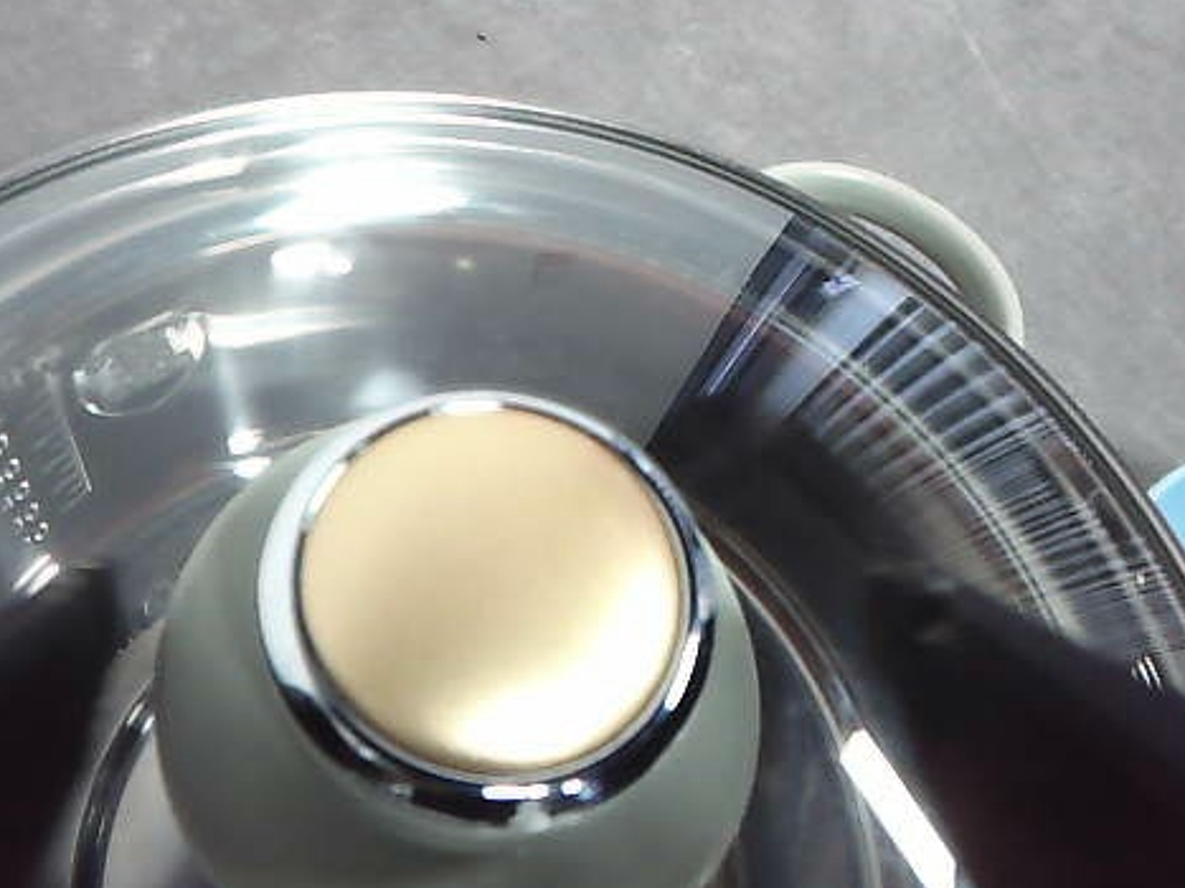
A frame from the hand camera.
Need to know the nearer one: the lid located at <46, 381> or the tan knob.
the tan knob

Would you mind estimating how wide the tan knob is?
about 0.039 metres

